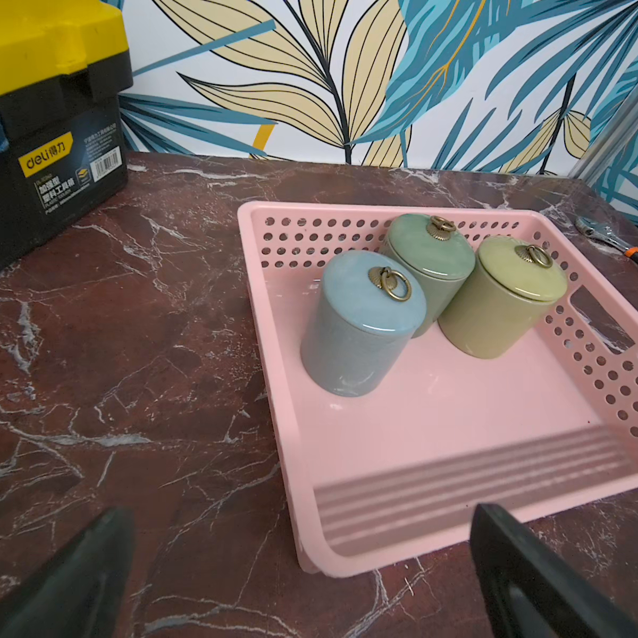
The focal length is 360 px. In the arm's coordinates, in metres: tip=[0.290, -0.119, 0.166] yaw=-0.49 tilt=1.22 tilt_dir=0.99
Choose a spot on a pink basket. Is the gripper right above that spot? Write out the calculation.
Pink basket: at (255, 274)
Going straight down, the gripper lands at: (240, 598)
Error right in the picture ≈ -0.016 m (as if seen from straight overhead; perspective puts the point's pixel right of the landing spot)
Error up in the picture ≈ 0.166 m
Picture right, in the arm's axes = (cos(yaw), sin(yaw)) = (cos(-0.49), sin(-0.49)) = (0.882, -0.471)
Picture up, in the arm's axes = (-sin(yaw), cos(yaw)) = (0.471, 0.882)
Move = error right × picture right + error up × picture up = -0.016 × (0.882, -0.471) + 0.166 × (0.471, 0.882) = (0.064, 0.154) m
New position = tip + move = (0.290, -0.119) + (0.064, 0.154) = (0.354, 0.035) m
Distance to move = √(0.064² + 0.154²) = 0.167 m
Lined up (within 0.02 m)? 0.167 ≥ 0.02, so no
